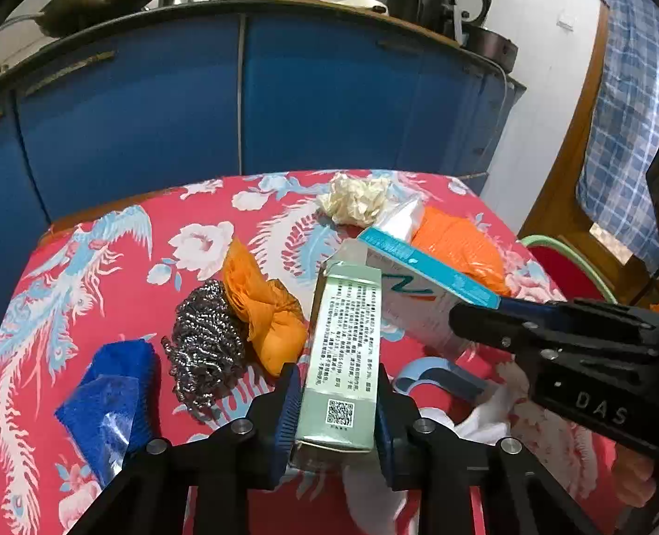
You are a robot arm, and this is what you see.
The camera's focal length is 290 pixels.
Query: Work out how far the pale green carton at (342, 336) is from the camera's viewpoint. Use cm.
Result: Estimated at 10.7 cm.
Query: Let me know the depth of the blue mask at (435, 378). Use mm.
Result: Looks like 150 mm.
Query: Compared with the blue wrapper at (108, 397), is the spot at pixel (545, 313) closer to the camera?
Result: No
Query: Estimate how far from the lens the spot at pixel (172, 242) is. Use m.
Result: The camera is 0.224 m from the spot at pixel (172, 242).
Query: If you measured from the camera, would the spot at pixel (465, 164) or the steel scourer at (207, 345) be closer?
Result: The steel scourer at (207, 345) is in front.
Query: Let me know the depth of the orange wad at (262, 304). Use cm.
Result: Around 12.8 cm.
